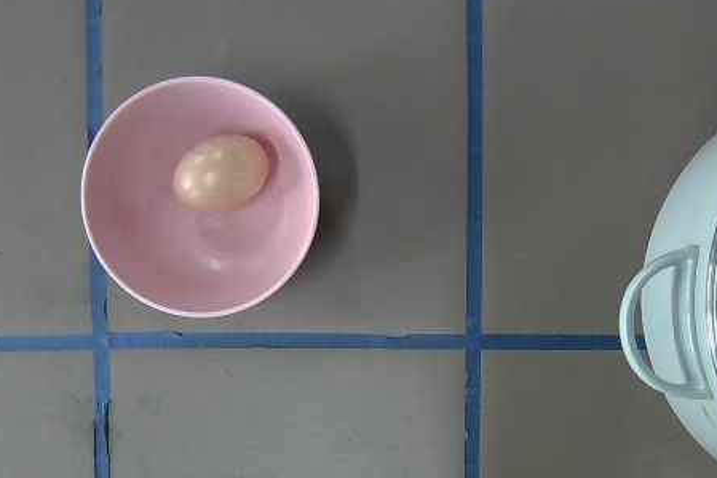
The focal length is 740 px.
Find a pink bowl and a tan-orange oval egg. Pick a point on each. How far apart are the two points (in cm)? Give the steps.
Pink bowl: pixel (182, 259), depth ≈ 45.6 cm
Tan-orange oval egg: pixel (224, 170), depth ≈ 43.6 cm
Difference in the image plane ≈ 6.0 cm
Depth difference = 45.6 - 43.6 = 2.0 cm
Straight-line distance = √(difference in the image plane² + depth difference²) = √(6.0² + 2.0²) = 6.3 cm
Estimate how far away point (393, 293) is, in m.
0.473
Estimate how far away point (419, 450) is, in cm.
47.8
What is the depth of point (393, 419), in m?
0.477
